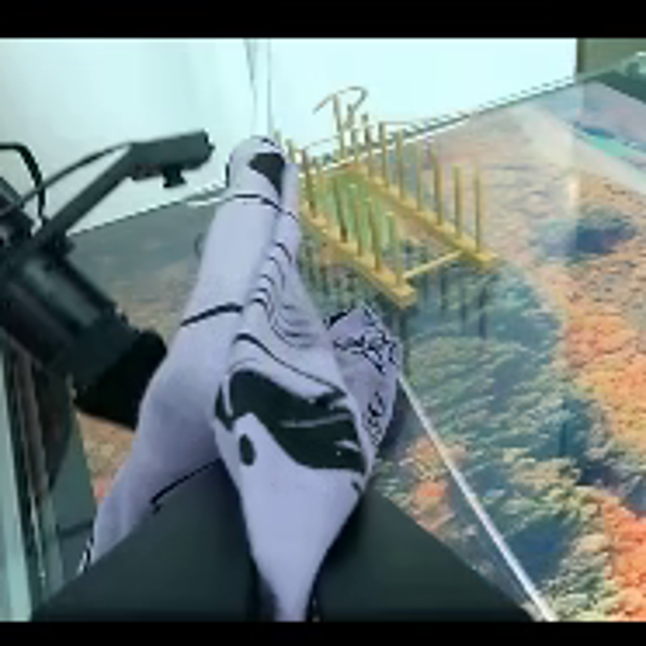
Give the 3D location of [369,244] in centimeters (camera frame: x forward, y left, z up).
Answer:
(98.9, -5.7, 9.6)

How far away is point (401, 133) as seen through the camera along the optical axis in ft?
4.077

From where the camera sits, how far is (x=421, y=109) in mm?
1594

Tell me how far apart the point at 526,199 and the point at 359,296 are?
29.2 cm

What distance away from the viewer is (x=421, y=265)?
36.92 inches

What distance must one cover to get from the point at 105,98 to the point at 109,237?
481mm

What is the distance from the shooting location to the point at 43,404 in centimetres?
81.3

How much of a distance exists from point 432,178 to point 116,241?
44.9cm

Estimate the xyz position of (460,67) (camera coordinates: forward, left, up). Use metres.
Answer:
(1.575, -0.260, 0.487)

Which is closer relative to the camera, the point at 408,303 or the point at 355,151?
the point at 408,303

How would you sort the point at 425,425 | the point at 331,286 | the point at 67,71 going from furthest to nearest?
the point at 67,71, the point at 331,286, the point at 425,425

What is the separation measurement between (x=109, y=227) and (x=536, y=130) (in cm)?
65.0

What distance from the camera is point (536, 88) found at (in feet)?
4.530

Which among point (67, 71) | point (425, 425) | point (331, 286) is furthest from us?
point (67, 71)

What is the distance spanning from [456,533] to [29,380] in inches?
19.75

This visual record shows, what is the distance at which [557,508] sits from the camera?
613 millimetres

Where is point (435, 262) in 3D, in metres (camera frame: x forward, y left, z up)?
(0.940, -0.131, 0.070)

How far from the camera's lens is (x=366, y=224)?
103.5cm

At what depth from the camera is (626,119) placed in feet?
3.981

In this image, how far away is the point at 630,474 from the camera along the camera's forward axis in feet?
2.083

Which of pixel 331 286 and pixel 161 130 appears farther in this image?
pixel 161 130

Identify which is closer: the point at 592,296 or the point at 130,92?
the point at 592,296

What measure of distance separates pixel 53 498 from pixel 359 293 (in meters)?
0.404
